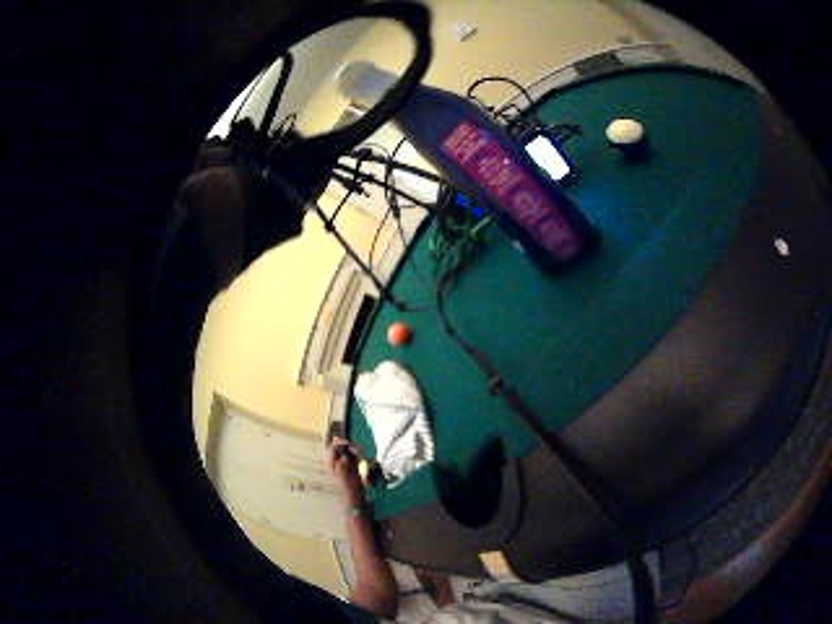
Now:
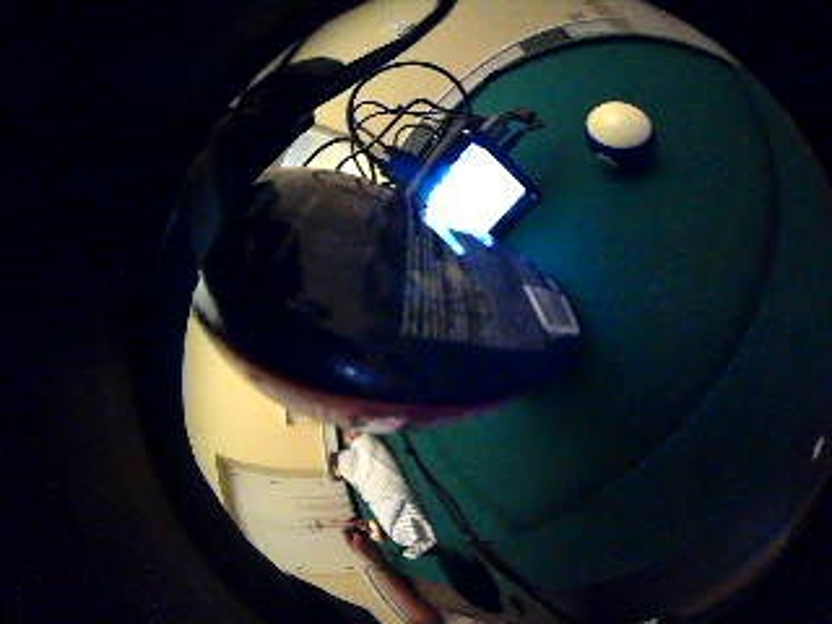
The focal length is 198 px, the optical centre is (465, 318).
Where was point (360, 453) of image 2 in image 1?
[381, 375]
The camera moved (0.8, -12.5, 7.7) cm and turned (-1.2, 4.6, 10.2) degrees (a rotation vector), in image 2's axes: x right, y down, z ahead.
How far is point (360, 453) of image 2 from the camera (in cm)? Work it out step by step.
Same point in image 1: (381, 375)
Lens distortion: too large to triangulate
Depth ≈ 31.7 cm
